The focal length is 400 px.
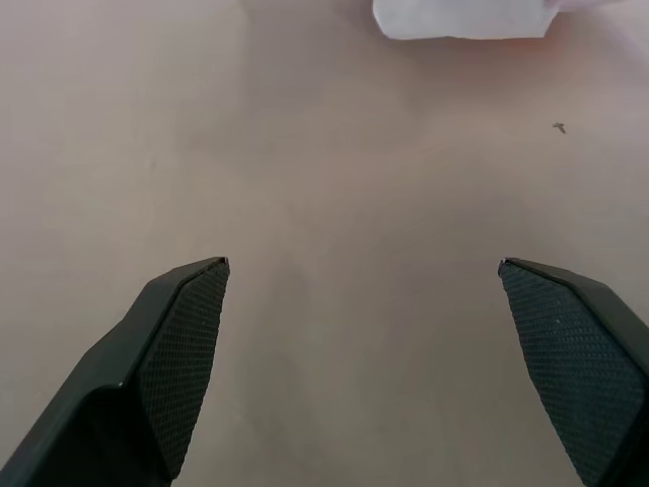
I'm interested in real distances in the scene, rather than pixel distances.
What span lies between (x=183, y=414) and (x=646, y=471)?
7.3 centimetres

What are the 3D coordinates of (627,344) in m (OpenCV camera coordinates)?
(0.047, 0.015, 0.060)

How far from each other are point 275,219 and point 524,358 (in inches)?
3.42

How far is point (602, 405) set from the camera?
0.063m

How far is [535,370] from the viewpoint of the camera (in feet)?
0.276

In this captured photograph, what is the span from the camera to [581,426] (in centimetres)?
6.9

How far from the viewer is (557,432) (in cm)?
7.6

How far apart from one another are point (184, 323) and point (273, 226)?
6.9cm

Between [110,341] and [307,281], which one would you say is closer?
[110,341]

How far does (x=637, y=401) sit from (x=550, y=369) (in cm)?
2.2

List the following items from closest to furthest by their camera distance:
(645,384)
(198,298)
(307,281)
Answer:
(645,384), (198,298), (307,281)

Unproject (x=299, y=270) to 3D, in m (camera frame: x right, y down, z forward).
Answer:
(-0.007, 0.008, 0.127)

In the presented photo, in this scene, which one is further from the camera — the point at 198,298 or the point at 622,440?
the point at 198,298

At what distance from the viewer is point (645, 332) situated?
63 millimetres

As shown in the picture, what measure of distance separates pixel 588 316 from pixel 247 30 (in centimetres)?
19.8

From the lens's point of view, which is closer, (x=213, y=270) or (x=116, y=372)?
(x=116, y=372)

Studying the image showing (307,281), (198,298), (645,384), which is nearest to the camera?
(645,384)

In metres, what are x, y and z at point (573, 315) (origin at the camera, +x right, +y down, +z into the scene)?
(0.046, 0.013, 0.072)

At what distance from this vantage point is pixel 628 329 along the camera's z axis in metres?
0.063

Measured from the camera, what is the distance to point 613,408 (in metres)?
0.061

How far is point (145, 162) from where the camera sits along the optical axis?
155 millimetres

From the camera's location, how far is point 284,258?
13.0cm

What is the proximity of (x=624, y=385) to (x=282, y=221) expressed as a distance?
10.4cm
